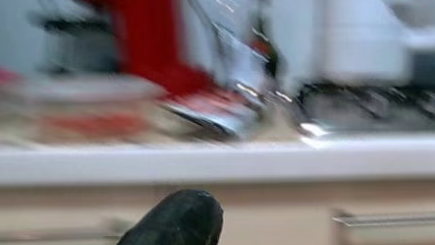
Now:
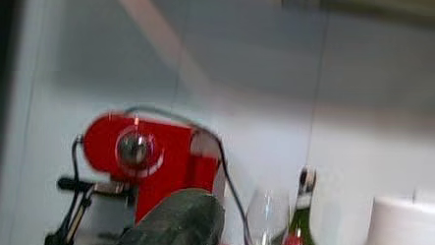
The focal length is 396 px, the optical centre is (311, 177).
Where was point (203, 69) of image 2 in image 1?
out of view
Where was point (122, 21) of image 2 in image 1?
out of view
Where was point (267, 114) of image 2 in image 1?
out of view
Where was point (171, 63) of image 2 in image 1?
out of view
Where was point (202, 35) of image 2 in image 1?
out of view
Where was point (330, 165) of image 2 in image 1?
out of view
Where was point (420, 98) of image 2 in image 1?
out of view
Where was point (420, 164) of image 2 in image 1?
out of view
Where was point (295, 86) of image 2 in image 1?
out of view
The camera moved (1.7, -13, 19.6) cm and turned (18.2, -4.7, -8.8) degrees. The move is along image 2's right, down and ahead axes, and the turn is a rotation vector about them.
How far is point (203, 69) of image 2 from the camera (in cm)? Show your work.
Same point in image 1: out of view, so can't triangulate
Depth by eye ≈ 80.7 cm
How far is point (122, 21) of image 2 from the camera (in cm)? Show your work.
Same point in image 1: out of view, so can't triangulate
Depth by eye ≈ 80.1 cm
